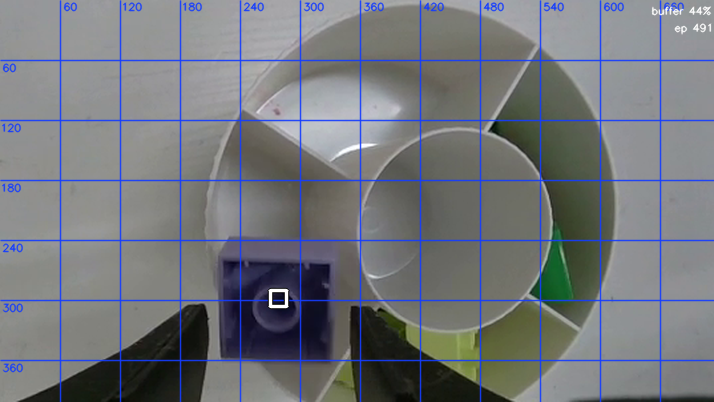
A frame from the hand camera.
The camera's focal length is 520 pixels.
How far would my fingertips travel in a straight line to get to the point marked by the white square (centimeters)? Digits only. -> 1.4
